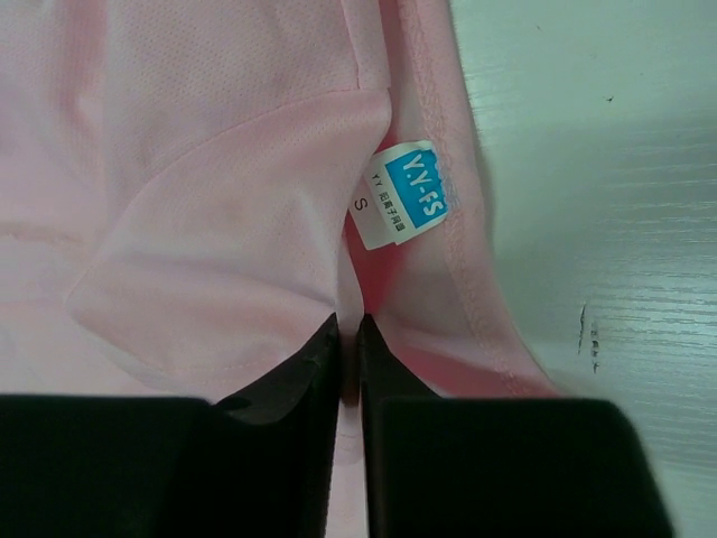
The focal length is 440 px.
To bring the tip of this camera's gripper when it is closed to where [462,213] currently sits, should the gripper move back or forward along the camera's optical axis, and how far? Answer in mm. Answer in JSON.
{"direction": "back", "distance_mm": 19}

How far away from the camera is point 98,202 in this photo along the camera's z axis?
0.188 metres

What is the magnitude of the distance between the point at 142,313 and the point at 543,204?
0.171m

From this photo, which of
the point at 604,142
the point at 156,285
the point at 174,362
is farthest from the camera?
the point at 174,362

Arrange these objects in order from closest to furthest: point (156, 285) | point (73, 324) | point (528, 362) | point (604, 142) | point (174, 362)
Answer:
point (604, 142)
point (528, 362)
point (156, 285)
point (174, 362)
point (73, 324)

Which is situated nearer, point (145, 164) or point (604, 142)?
point (604, 142)

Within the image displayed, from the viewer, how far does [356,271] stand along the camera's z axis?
147 mm

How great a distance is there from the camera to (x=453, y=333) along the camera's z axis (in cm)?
14.6

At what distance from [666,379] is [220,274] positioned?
0.152m

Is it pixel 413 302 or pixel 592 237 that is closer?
pixel 592 237

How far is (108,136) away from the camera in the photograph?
0.510ft

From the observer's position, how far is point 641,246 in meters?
0.116

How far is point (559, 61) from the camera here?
0.107 meters

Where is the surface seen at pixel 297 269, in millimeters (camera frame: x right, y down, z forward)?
(-25, 1, 154)

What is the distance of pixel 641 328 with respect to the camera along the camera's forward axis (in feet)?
0.406

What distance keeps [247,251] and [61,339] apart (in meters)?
0.167

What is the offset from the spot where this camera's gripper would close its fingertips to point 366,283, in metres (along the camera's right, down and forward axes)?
(0.005, -0.013, 0.000)

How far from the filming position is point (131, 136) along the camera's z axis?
152mm

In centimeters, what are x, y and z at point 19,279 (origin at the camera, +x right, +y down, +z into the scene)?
(-19.0, 0.8, 23.7)

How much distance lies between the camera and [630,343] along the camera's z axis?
127 mm

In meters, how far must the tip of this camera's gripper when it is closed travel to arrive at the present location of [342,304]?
0.007

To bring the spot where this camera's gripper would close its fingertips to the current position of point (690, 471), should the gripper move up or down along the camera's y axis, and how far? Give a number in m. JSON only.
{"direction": "down", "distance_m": 0.044}

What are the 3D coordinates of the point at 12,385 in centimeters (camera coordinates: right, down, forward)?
(-23.3, 7.8, 28.5)

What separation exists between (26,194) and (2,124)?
0.031 meters

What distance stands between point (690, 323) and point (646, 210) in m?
0.035

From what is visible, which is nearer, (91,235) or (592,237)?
(592,237)

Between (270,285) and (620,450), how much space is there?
142 millimetres
